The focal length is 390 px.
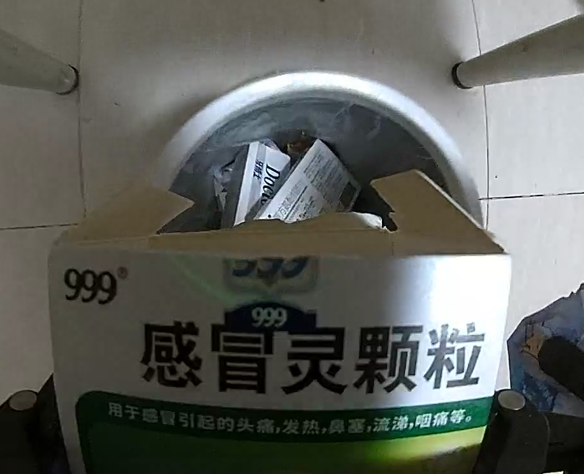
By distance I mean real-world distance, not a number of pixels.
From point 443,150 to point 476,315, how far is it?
0.815ft

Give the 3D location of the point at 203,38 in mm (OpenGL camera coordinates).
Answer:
(-118, 269, -472)

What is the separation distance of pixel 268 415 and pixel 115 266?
40 millimetres

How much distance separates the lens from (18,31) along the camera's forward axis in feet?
1.343

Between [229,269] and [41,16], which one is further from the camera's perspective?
[41,16]

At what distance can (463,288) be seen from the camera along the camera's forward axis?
6.8 centimetres

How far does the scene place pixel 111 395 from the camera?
0.067 meters

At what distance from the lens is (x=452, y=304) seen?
68mm

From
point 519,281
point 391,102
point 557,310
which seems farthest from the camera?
point 519,281

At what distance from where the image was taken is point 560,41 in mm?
279

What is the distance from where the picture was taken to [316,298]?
68mm

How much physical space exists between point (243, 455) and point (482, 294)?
5.5cm

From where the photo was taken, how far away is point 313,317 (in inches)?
2.67

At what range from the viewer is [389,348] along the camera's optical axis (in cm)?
6.8

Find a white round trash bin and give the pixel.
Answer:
(313, 105)

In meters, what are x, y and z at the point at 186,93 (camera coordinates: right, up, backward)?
(-0.140, 0.192, -0.485)

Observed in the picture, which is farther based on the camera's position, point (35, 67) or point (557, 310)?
point (35, 67)
